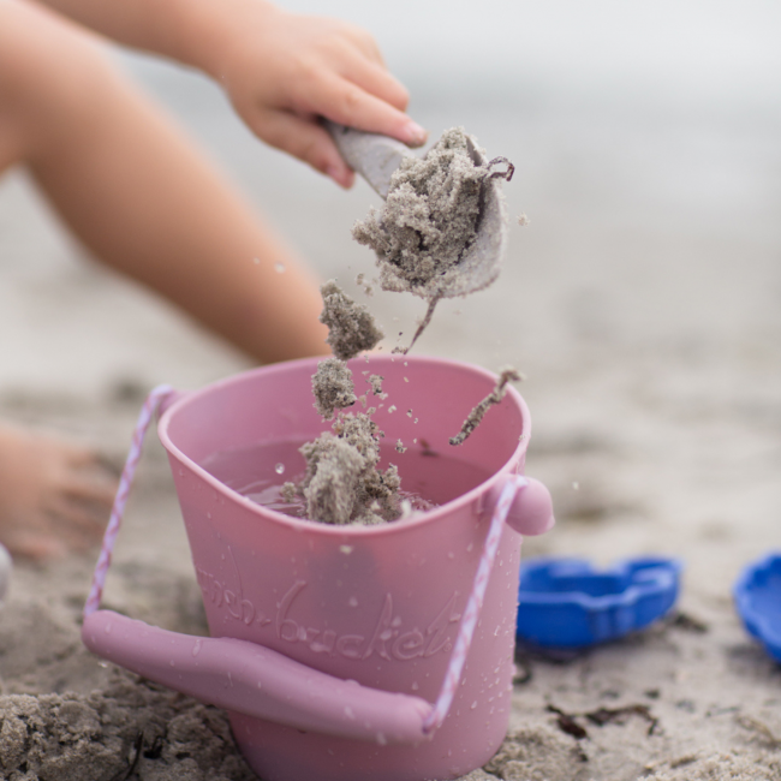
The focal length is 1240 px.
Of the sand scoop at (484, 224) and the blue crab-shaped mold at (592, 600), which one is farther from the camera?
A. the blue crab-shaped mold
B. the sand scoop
A. the blue crab-shaped mold
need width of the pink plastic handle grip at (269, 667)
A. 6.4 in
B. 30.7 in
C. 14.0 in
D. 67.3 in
A. 6.4 in
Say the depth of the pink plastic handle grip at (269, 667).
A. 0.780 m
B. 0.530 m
B. 0.530 m
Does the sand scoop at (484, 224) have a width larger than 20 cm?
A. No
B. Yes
A. No
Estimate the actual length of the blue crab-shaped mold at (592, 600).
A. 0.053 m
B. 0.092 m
B. 0.092 m
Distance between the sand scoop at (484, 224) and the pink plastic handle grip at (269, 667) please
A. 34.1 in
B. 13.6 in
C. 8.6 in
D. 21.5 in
C. 8.6 in
